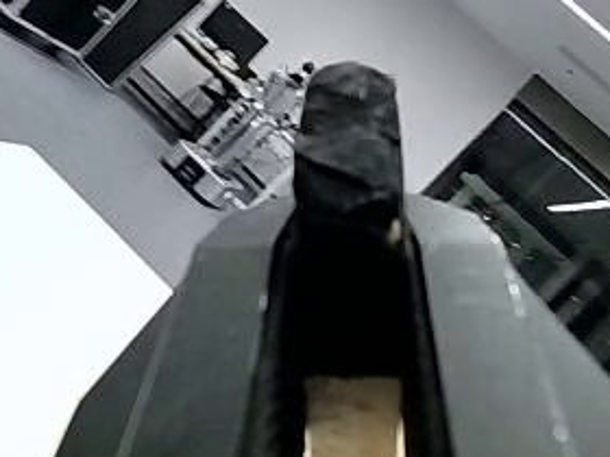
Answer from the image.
closer to viewer pixel (35, 275) vs pixel (430, 236) = pixel (430, 236)
pixel (571, 349) depth (from camera) = 2.5 in
distance camera to pixel (18, 351) = 19.1 in
camera depth of pixel (20, 164) = 29.1 in
pixel (303, 118) depth (from camera) = 3.4 in
